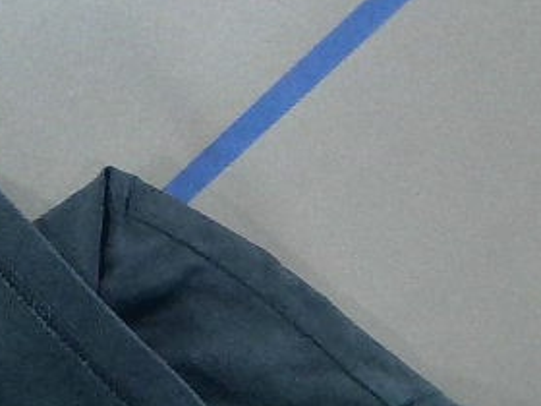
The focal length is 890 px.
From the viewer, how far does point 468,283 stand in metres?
0.309

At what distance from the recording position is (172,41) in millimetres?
313

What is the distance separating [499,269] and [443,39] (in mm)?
79

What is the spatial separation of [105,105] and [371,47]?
0.092 m

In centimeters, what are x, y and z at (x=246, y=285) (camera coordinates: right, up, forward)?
(-0.8, -2.7, 29.5)

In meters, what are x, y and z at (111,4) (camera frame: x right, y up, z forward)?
(-0.055, 0.068, 0.313)

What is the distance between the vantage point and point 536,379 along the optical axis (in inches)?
12.12

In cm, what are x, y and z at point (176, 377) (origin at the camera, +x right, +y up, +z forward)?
(-3.0, -5.7, 28.8)

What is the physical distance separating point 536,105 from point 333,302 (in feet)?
0.301

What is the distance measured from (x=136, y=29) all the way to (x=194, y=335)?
0.107 m

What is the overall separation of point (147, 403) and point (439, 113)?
13.7 cm

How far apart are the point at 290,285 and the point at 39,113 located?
10.6 cm

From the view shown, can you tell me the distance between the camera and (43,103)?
310 mm

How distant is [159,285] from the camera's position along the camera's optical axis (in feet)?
0.961

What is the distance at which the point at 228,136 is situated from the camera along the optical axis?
0.310 meters

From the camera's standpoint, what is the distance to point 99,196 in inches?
11.52

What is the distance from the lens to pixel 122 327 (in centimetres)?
28.6

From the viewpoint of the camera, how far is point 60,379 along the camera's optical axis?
28.7cm
